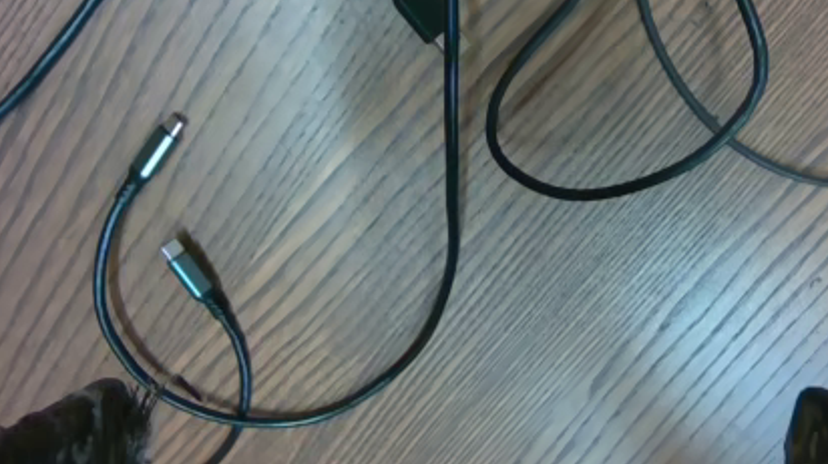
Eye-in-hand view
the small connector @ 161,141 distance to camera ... 0.273 metres
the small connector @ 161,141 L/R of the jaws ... Left
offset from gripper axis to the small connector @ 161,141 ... 0.133 metres left; 0.028 metres down
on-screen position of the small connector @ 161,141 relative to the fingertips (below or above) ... Above
